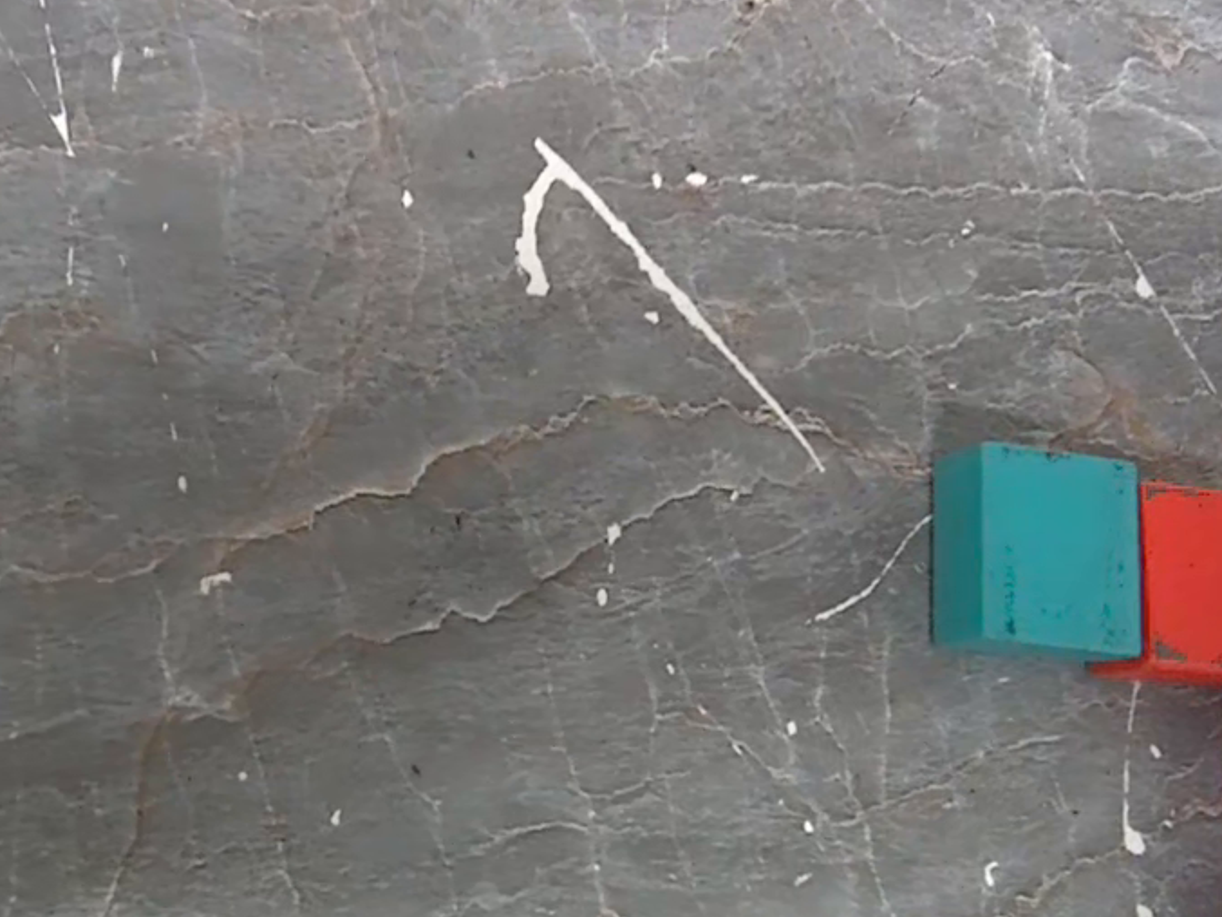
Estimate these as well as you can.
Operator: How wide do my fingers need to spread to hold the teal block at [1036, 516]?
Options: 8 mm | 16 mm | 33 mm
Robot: 33 mm
